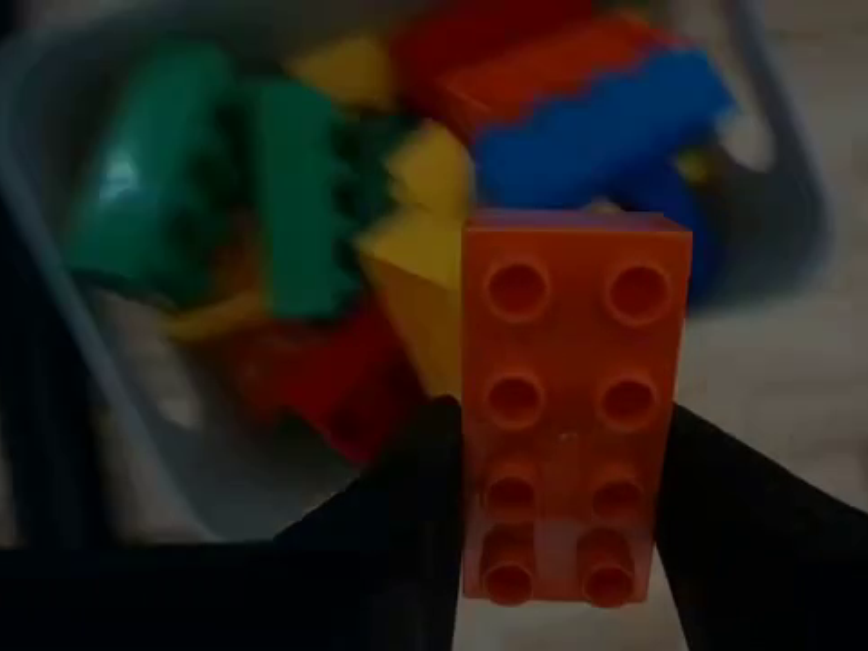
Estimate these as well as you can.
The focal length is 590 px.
### If something struck the orange brick near <574, 277> on its right as seen in the photo, would the orange brick near <574, 277> move toward the edge or the middle of the frame?
the middle

### Suppose a depth-based mist overlay is applied to the picture. Which of the orange brick near <574, 277> or the blue block near <595, 134> would be hidden less by the mist?
the orange brick

### Suppose a depth sensor read the orange brick near <574, 277> as exactly as far away as the blue block near <595, 134>, and the reading for the blue block near <595, 134> was accurate. Was the reading for the orange brick near <574, 277> too high or too low?
too high

### A puck slides from the blue block near <595, 134> horizontally toward the right border of the image. Will it go over the image's central vertical line?
no

